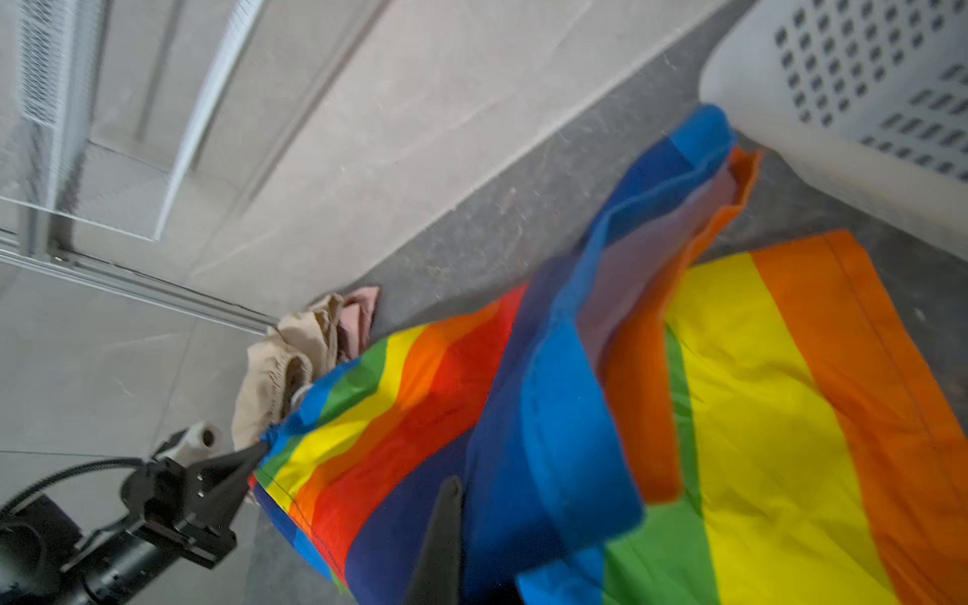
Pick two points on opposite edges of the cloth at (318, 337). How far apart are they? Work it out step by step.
Real span ≈ 32.5 cm
Edge pixels: (234, 408), (378, 288)
Apparent span = √((378 - 234)² + (408 - 288)²) = 187 px
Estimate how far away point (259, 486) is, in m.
0.354
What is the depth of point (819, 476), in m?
0.164
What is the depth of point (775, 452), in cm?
17.5
